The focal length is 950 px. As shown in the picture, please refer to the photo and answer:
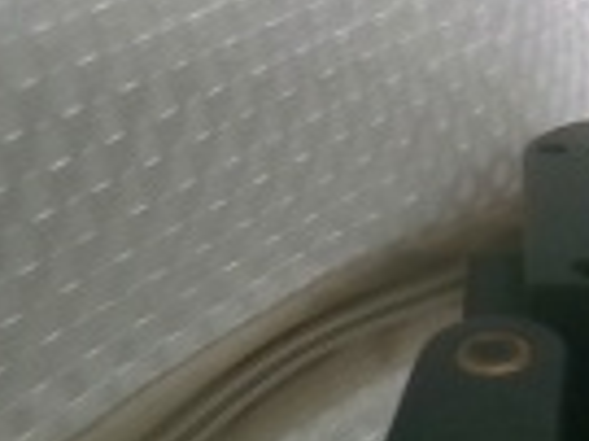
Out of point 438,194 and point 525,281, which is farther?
point 438,194

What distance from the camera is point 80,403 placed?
9.2 centimetres

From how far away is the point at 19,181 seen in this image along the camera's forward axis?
105mm

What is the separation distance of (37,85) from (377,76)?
0.141 ft

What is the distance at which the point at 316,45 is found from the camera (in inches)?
4.81

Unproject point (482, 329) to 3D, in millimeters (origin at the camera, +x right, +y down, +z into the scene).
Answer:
(15, 9, 74)

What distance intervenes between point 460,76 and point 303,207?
31 mm

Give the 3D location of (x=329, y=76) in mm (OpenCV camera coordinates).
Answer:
(5, -19, 124)

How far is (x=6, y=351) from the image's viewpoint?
94 millimetres

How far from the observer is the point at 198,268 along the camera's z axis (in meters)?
0.100

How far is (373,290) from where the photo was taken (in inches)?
4.26

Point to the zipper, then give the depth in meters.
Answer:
(259, 351), 0.099 meters

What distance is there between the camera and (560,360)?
6.8 centimetres

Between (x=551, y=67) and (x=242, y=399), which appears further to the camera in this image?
(x=551, y=67)

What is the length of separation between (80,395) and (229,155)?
36mm

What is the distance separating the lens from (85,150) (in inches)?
4.27

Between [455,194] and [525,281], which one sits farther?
[455,194]
